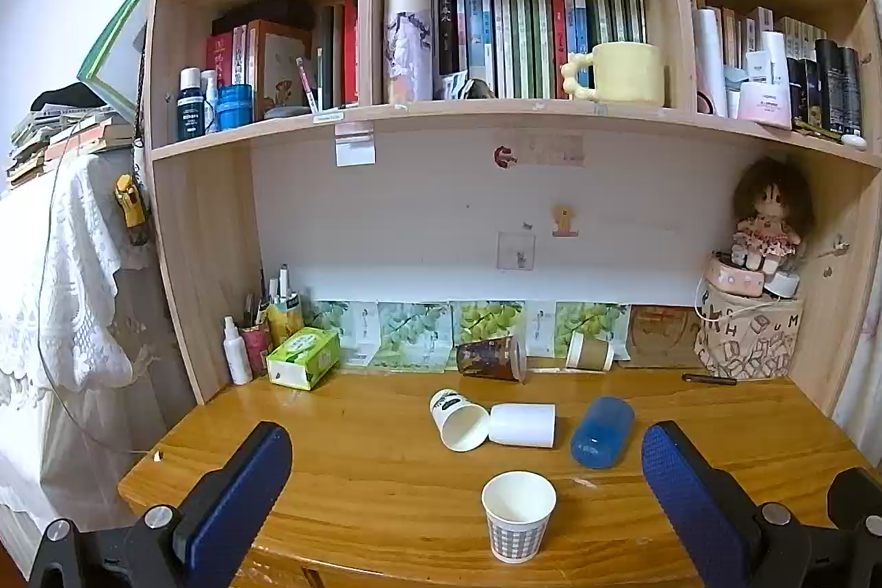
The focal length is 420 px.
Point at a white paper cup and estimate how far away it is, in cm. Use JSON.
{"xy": [460, 429], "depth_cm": 55.5}
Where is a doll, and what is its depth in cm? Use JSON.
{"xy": [769, 229], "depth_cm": 60.0}
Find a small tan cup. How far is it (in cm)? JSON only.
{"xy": [590, 352], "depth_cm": 71.8}
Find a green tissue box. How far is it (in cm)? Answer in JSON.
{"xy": [302, 357], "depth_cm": 69.1}
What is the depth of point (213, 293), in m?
0.67
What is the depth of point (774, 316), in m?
0.60
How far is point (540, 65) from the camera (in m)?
0.52
